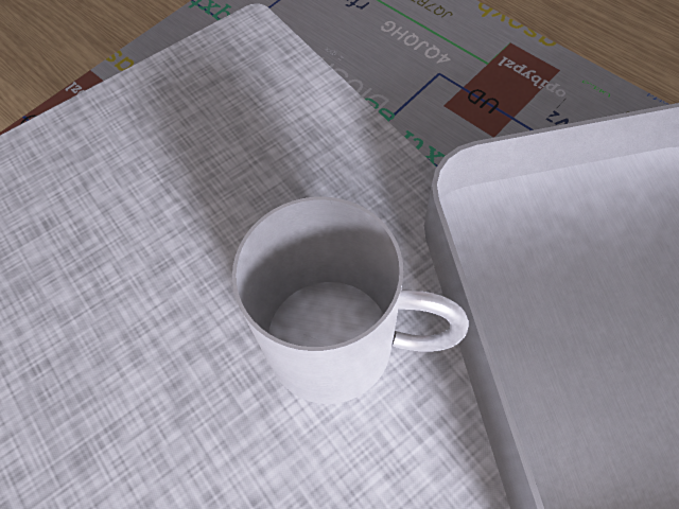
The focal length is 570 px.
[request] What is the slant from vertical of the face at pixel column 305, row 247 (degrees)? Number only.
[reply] 1
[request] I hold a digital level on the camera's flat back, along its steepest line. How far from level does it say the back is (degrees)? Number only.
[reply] 28
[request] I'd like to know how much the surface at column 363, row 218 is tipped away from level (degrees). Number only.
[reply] 89
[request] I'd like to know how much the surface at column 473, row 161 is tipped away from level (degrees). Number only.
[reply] 90
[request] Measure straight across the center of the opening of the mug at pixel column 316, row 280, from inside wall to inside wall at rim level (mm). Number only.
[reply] 82
